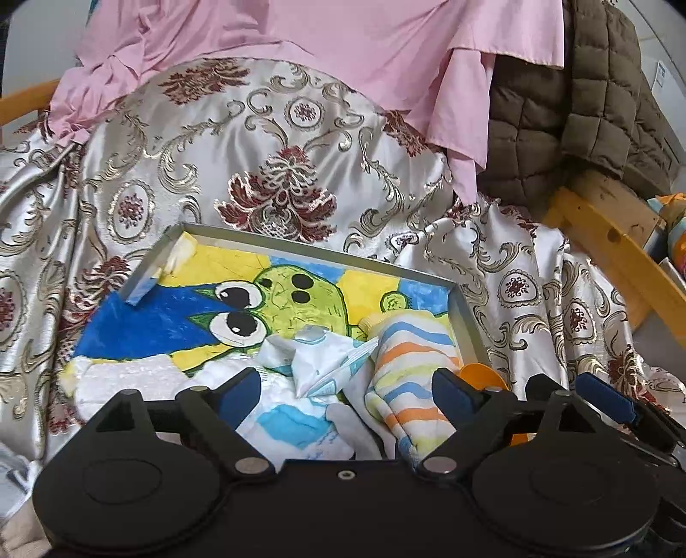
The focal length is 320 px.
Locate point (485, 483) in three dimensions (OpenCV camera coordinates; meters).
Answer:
(0.027, 0.037, 0.050)

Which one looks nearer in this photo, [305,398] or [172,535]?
[172,535]

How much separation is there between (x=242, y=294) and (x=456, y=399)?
26.1cm

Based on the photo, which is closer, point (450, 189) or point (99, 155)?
point (99, 155)

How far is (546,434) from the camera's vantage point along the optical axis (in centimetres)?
6.4

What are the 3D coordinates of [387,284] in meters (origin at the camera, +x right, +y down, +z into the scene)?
(0.049, -0.014, 0.383)

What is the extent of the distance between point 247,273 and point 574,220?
1.914 ft

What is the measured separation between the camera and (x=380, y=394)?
8.96 inches

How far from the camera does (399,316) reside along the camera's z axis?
0.29 m

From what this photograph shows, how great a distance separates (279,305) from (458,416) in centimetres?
24.5

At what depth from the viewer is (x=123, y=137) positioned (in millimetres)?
333

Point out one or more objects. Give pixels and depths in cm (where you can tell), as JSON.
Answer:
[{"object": "shallow tray", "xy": [464, 330], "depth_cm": 34.7}, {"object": "crumpled white packet", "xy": [317, 365], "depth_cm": 22.6}, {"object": "white label", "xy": [662, 74]}]

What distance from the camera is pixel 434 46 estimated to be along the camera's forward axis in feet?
1.98

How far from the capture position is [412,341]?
10.48 inches

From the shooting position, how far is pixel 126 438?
2.29 inches

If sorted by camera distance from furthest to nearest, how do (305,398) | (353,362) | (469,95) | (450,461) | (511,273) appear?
(469,95), (511,273), (353,362), (305,398), (450,461)

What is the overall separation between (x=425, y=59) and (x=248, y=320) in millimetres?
769

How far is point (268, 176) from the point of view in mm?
409
